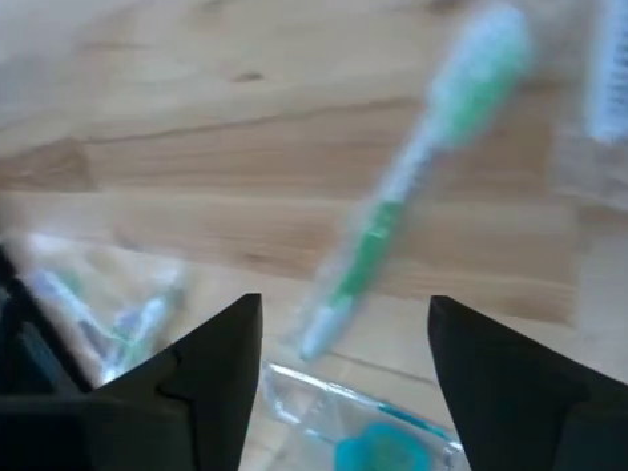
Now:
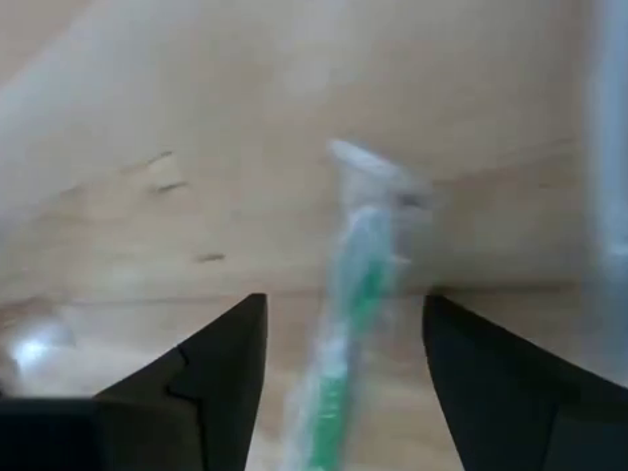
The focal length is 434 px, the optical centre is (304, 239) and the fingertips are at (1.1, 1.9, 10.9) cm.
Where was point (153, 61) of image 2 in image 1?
out of view
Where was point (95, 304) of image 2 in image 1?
[120, 139]
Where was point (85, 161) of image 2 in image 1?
out of view
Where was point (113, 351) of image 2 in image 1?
[142, 192]
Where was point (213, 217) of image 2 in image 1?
[261, 31]
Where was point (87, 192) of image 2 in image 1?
[136, 11]
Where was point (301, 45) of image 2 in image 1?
out of view
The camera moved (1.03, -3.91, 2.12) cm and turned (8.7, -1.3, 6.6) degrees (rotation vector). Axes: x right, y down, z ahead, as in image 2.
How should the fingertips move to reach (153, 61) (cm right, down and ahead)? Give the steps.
Same point in image 1: out of view, so can't triangulate
Depth ≈ 11.6 cm
Right of the camera = (x − centre x) × depth / focal length = (153 − 304) × 11.6 / 434 = -4.0 cm
Down from the camera = (y − centre y) × depth / focal length = (61 − 239) × 11.6 / 434 = -4.8 cm
Offset = (right, down, depth) − fingertips = (-4.0, -4.8, 11.6) − (1.1, 1.9, 10.9) = (-5.1, -6.7, 0.7) cm
Would closing now pinch that exact spot? no
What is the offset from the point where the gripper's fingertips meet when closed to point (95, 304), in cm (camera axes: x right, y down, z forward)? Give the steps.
Same point in image 1: (120, 139)
Lens distortion: small
Corrected for the turn = (120, 139) rotated by (-8.7, 1.3, -6.6) degrees = (129, 227)
Parallax in y = 227 − 304 = -77 px
Pixels from centre = 227 − 239 = -12 px
Depth = (focal length × move down − pixels from centre × move ahead) / parallax = (434 × (-3.91) − (-12) × 2.12) / (-77) = (-1696.94 − (-25.44)) / (-77) = -1671.5 / (-77) = 21.7 cm
Right of the camera = (x − centre x) × depth / focal length = (95 − 304) × 21.7 / 434 = -10.5 cm
Down from the camera = (y − centre y) × depth / focal length = (304 − 239) × 21.7 / 434 = 3.2 cm
Offset = (right, down, depth) − fingertips = (-10.5, 3.2, 21.7) − (1.1, 1.9, 10.9) = (-11.6, 1.3, 10.8) cm
Would closing now pinch that exact spot? no
